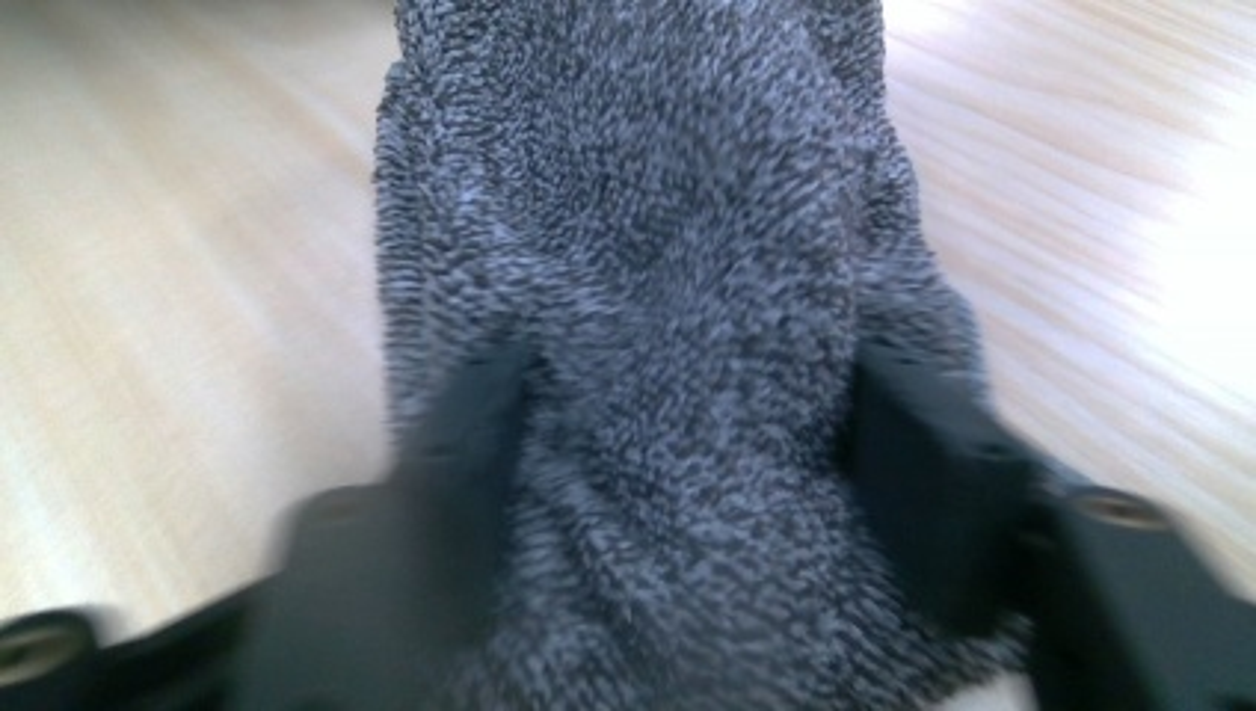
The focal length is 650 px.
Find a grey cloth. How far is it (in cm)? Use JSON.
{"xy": [647, 185], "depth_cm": 10.6}
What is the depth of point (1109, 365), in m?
0.12
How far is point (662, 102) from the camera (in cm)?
10.6
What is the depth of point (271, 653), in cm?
4.9
